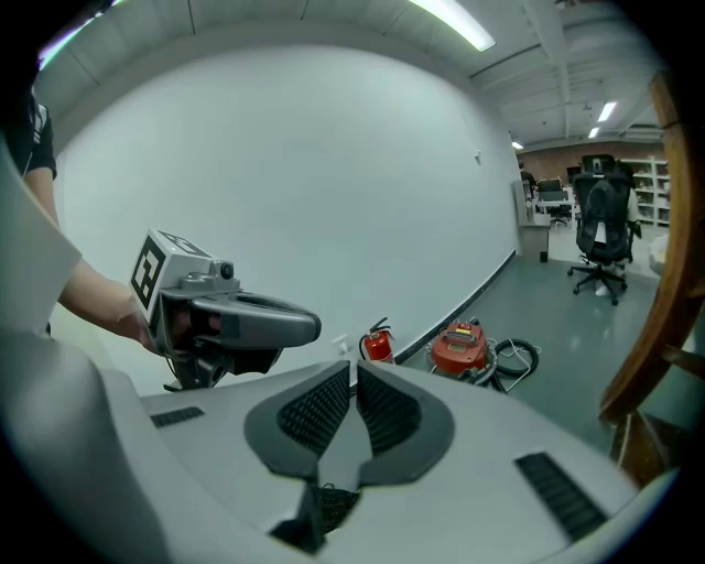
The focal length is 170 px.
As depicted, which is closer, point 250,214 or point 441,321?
point 250,214

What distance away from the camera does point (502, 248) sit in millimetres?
1535

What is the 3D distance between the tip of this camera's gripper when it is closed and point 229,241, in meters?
0.694

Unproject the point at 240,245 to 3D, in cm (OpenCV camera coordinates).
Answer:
(-44.7, -13.9, 58.4)

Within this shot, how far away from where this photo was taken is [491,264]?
1.438 meters

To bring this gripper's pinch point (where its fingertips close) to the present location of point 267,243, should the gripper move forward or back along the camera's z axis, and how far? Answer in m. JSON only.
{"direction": "forward", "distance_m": 0.519}

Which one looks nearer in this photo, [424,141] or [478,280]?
[424,141]

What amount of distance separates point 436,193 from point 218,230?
4.009 ft

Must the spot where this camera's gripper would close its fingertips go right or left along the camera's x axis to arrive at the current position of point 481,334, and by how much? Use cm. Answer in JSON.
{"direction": "right", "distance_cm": 56.5}

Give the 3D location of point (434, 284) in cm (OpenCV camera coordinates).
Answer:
(56.3, 3.5, 106.2)

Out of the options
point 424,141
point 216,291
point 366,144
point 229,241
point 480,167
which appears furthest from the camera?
point 480,167

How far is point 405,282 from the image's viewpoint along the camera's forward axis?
3.115ft

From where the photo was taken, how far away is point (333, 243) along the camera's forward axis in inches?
29.04

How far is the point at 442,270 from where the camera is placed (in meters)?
1.076

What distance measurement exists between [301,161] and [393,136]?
1.899 ft

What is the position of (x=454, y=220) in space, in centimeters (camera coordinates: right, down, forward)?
(74.7, -43.0, 106.1)

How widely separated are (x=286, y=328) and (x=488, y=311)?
5.373ft

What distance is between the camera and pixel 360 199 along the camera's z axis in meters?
0.755

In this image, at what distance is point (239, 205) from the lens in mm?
553

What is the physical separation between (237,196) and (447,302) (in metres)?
1.440

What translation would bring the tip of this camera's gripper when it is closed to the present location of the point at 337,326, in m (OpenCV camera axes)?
(-0.066, 0.183, 0.706)

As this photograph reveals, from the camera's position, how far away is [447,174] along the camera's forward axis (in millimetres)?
975

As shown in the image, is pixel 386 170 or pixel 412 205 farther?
pixel 412 205

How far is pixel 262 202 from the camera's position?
588 mm

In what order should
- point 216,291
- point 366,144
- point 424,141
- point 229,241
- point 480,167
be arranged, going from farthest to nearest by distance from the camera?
point 480,167 → point 424,141 → point 366,144 → point 229,241 → point 216,291

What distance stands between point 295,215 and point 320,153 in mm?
314

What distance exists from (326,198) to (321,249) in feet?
0.754
